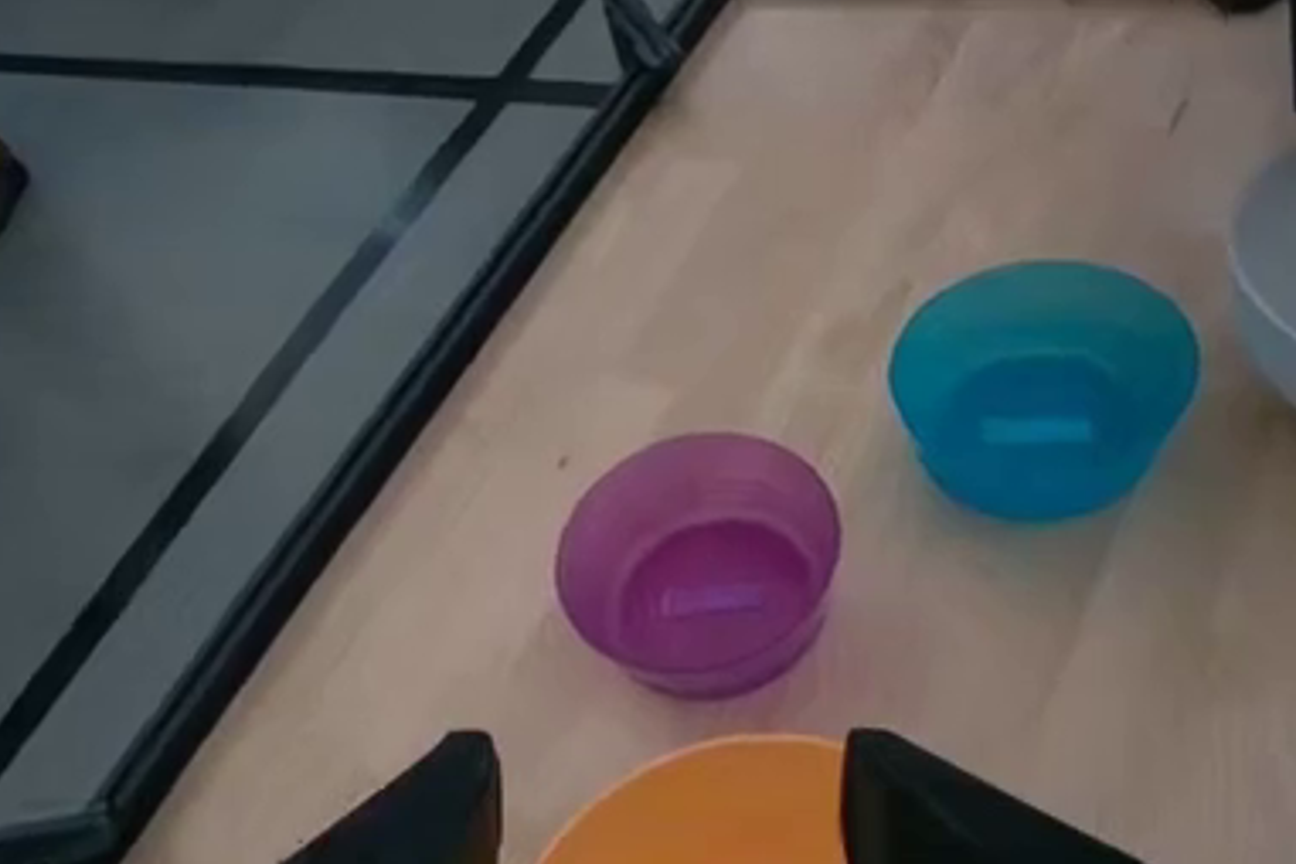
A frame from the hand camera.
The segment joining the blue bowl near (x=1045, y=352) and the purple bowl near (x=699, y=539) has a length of 18 cm.
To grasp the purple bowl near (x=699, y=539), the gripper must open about 11 cm.
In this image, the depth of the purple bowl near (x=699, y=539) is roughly 51 cm.
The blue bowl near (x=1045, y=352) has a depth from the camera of 50 cm.
